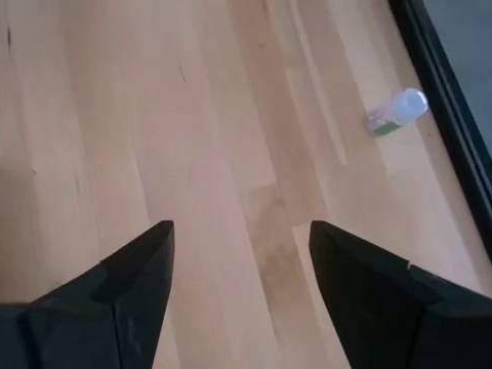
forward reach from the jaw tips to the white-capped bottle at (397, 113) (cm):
26.8
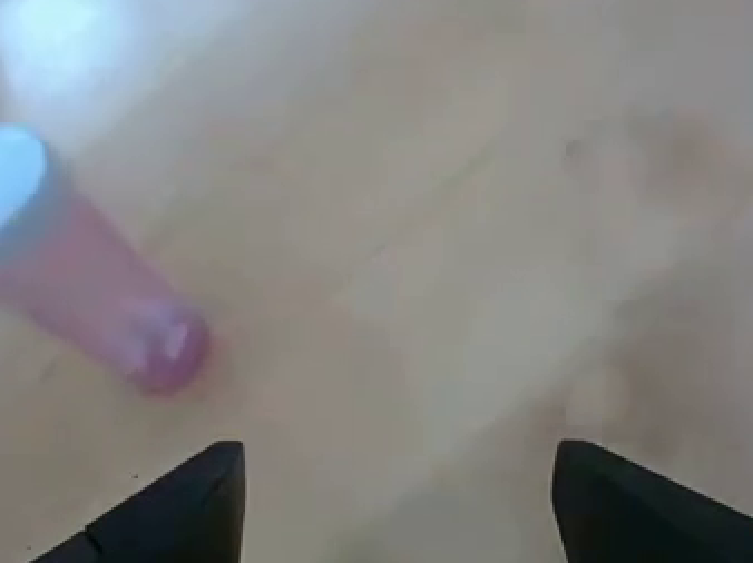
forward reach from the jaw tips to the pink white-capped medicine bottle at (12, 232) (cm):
1.3
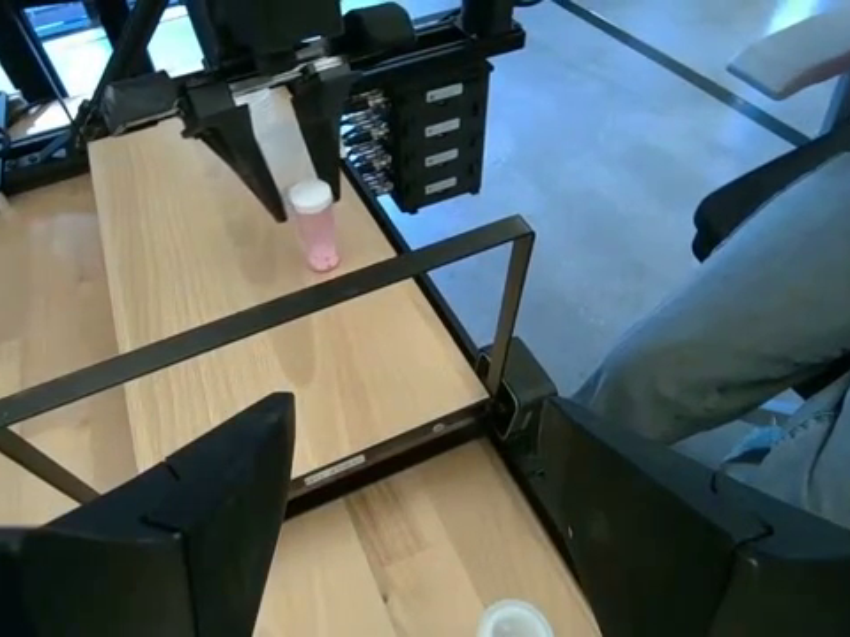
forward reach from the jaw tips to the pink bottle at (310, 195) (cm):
26.9
